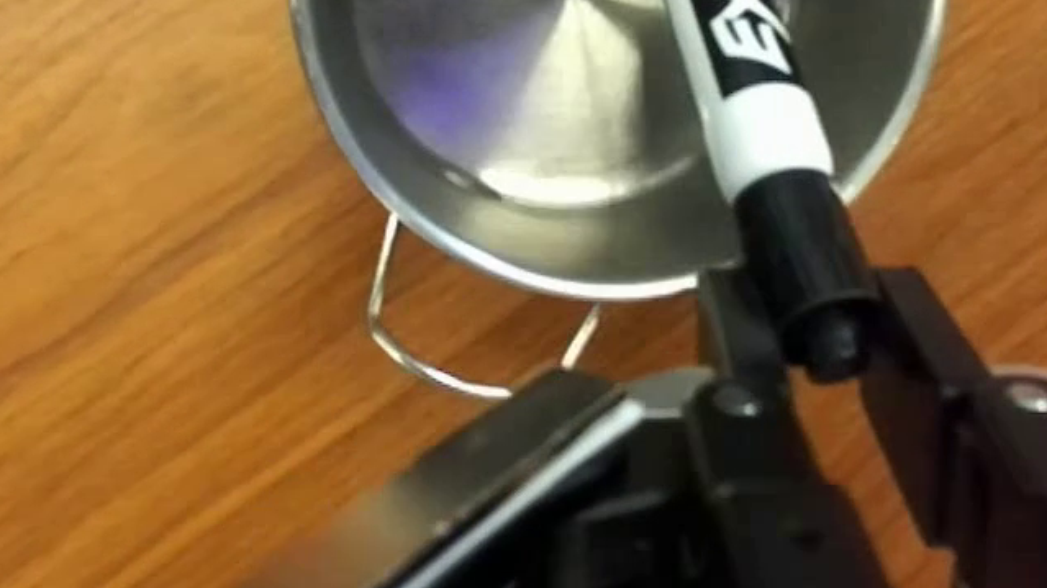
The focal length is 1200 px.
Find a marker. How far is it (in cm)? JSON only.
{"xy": [769, 146], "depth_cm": 16.6}
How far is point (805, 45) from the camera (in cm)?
21.8
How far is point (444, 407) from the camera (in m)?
0.24
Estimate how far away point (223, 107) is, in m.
0.23
